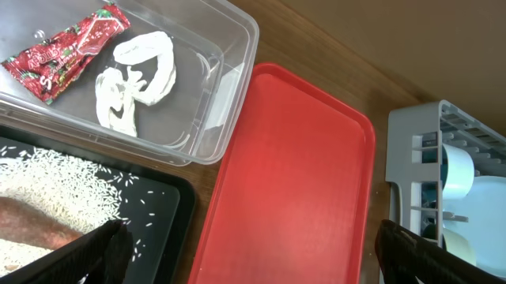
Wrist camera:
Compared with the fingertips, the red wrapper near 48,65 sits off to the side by 8.7 inches left.
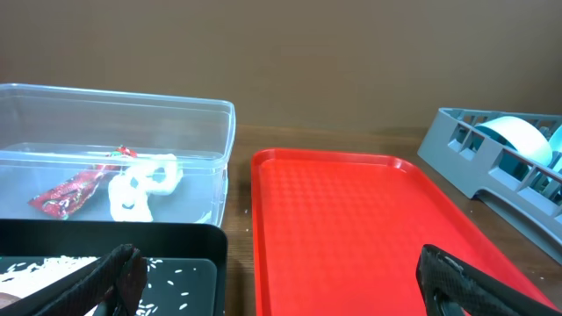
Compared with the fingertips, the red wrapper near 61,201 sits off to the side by 9.7 inches left.
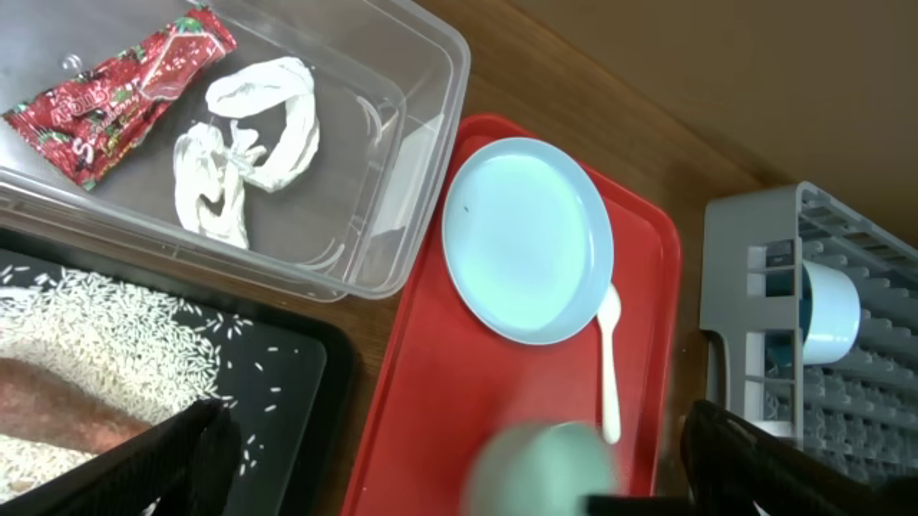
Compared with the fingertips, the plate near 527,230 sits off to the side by 2.4 inches right.
